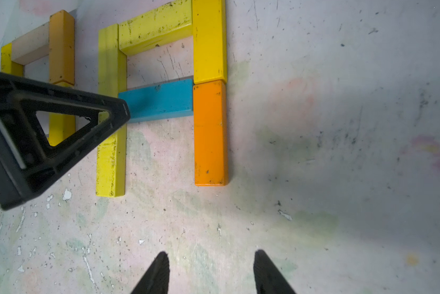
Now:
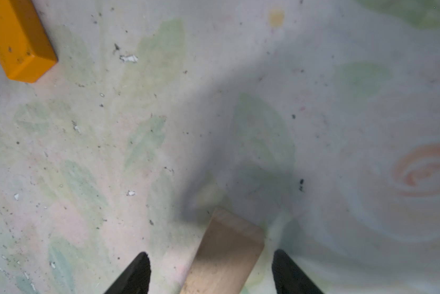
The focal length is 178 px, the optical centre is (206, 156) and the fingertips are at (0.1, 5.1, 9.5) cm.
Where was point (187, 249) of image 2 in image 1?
out of view
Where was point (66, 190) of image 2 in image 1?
[187, 263]
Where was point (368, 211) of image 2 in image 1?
out of view
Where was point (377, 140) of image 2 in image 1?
out of view
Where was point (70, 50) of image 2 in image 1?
[241, 183]
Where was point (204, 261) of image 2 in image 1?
out of view
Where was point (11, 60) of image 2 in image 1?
[204, 177]
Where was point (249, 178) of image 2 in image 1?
out of view
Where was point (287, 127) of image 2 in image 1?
out of view
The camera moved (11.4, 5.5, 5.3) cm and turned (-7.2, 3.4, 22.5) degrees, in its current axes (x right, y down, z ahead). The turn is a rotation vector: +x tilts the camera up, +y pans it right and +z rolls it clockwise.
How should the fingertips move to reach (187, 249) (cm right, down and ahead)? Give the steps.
In image 1: out of view, so can't triangulate
Depth by eye ≈ 11.9 cm
Right of the camera ≈ -1.3 cm
Down from the camera ≈ 5.8 cm
From the fingertips = (right, down, depth) - fingertips = (-1.3, 5.8, 11.9) - (0.1, 5.1, 9.5) = (-1.4, 0.7, 2.4) cm
Would closing now pinch that exact spot? no
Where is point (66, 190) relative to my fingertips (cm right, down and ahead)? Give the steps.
In image 1: (187, 263)
Lens distortion: small
Corrected for the turn = (187, 263) rotated by (7.2, -3.4, -22.5) degrees = (214, 236)
Parallax in x = 214 - 66 = 148 px
Pixels from centre = 214 - 206 = 8 px
Depth = (focal length × move right - pixels from centre × move ahead) / parallax = (178 × 11.4 - 8 × 5.3) / 148 = (2029.2 - 42.4) / 148 = 1986.8 / 148 = 13.4 cm
Right of the camera ≈ -10.6 cm
Down from the camera ≈ 2.4 cm
From the fingertips = (right, down, depth) - fingertips = (-10.6, 2.4, 13.4) - (0.1, 5.1, 9.5) = (-10.7, -2.7, 3.9) cm
Would closing now pinch that exact spot? no
